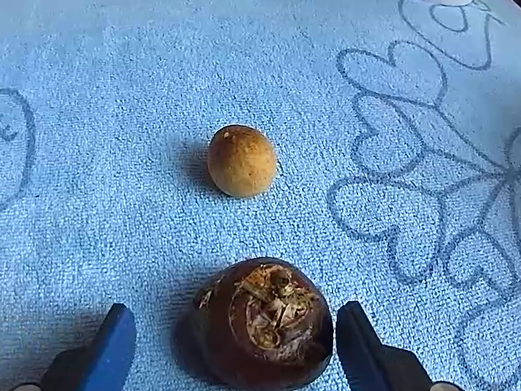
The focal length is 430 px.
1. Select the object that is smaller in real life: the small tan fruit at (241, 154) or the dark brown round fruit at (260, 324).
the small tan fruit
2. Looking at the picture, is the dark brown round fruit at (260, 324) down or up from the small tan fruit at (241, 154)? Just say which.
down
